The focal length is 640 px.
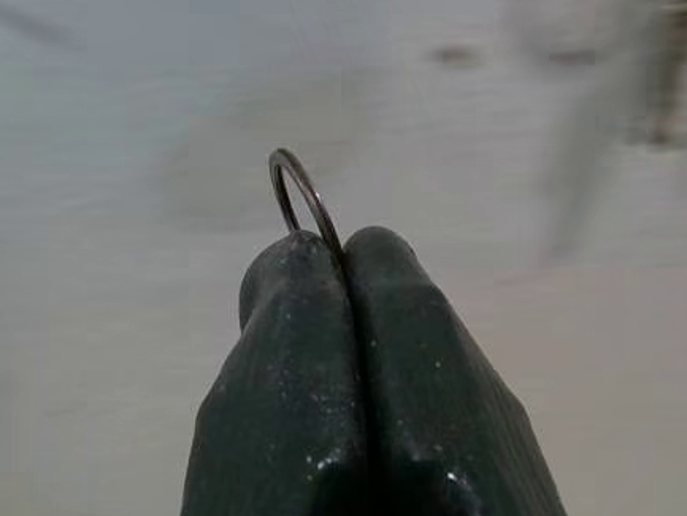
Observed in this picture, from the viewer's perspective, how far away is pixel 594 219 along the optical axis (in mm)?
192

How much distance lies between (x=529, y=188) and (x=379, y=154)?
0.145 ft

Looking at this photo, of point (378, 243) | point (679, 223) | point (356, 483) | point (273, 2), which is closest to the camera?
point (356, 483)

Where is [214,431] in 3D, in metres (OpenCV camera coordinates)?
(-0.013, 0.017, 0.062)

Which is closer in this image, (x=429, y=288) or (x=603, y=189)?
(x=429, y=288)

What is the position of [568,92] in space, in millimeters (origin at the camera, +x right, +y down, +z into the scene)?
(59, -44, 174)

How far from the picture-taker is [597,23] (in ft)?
0.540

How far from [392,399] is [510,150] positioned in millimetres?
133

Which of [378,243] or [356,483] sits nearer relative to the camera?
[356,483]

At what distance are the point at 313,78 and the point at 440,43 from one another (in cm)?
3.4

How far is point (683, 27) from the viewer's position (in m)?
0.164

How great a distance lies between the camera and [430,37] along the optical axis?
16.7 centimetres

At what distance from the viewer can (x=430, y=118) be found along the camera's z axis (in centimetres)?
17.8

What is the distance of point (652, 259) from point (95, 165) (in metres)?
0.168

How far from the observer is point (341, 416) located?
62mm

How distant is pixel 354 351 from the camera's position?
0.232 feet

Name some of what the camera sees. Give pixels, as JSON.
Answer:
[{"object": "thin key ring", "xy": [307, 188]}]

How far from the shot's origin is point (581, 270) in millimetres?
200
